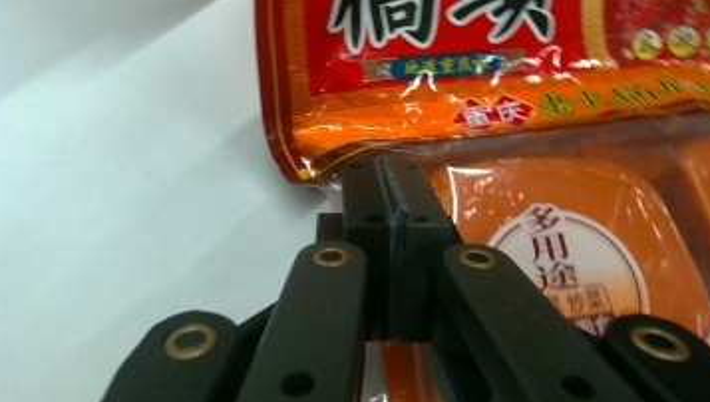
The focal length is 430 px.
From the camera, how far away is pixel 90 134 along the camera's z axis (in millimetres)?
126

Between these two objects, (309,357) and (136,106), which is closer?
(309,357)

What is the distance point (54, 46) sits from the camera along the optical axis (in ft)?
0.450

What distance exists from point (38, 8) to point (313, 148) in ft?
0.372

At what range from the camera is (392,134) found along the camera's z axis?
0.112 meters

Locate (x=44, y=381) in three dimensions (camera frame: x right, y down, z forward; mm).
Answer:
(-73, 42, 100)

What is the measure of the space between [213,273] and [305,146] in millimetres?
41

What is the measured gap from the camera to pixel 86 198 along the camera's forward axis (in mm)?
118

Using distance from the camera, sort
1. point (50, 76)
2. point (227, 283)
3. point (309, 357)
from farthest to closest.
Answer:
point (50, 76)
point (227, 283)
point (309, 357)

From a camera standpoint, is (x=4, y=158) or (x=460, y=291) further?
(x=4, y=158)

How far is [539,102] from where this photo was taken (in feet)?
0.422

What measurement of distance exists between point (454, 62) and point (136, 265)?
107 millimetres

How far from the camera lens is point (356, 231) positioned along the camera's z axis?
3.24 inches

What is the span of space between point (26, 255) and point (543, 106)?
148mm

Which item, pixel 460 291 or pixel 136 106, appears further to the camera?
pixel 136 106

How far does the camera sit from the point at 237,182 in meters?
0.123

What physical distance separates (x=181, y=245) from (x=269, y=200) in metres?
0.026

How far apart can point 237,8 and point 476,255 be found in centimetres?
12.2

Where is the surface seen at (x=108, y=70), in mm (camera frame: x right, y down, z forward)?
(-78, -41, 135)

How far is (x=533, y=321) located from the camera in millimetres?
62

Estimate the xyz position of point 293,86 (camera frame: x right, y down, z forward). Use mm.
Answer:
(-18, -33, 123)

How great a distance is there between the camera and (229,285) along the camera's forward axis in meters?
0.112

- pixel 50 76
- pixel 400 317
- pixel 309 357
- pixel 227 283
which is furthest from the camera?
pixel 50 76
